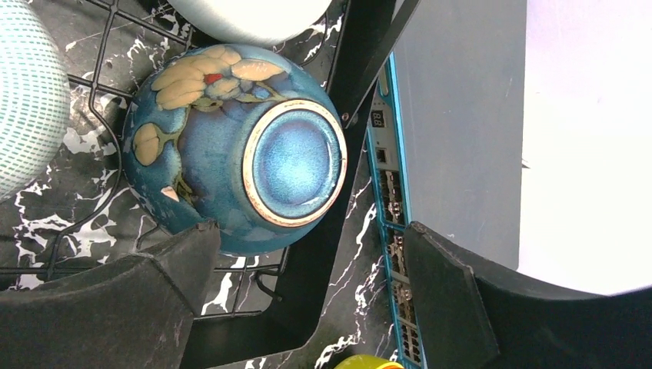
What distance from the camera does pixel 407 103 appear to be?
291 mm

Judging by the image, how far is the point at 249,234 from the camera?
15.5 cm

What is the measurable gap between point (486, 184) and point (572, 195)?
282 millimetres

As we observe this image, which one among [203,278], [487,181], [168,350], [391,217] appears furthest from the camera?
[487,181]

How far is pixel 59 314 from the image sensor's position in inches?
2.37

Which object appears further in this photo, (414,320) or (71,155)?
(414,320)

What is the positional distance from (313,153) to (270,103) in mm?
31

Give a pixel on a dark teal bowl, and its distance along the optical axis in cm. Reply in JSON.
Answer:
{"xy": [239, 146], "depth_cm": 13.8}

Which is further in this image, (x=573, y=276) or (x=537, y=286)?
(x=573, y=276)

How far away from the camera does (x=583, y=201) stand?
22.52 inches

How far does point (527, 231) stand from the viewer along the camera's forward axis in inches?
23.49

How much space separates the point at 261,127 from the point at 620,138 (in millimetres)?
591

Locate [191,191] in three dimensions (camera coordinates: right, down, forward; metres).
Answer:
(-0.058, 0.001, 0.143)

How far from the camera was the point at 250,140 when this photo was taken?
0.138m

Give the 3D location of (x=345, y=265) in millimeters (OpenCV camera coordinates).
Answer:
(19, 78, 336)

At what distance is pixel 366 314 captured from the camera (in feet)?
1.225

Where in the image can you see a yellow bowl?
[369,361]

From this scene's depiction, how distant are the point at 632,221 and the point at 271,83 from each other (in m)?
0.631

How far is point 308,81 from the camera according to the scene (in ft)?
0.553
